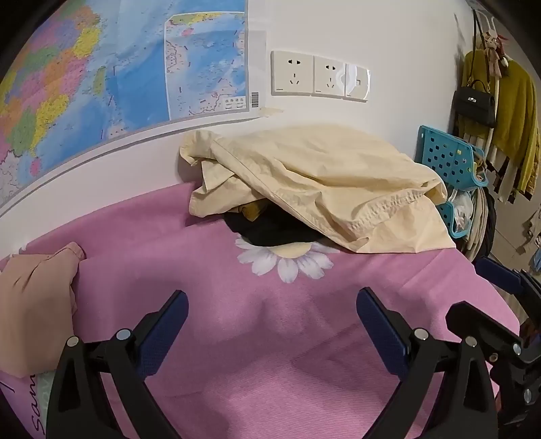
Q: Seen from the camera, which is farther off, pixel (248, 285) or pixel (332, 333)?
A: pixel (248, 285)
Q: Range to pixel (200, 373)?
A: 5.8 inches
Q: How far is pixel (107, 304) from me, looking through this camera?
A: 7.5 inches
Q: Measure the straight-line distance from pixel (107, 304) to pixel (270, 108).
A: 16.0 inches
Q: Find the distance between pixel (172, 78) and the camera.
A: 9.1 inches
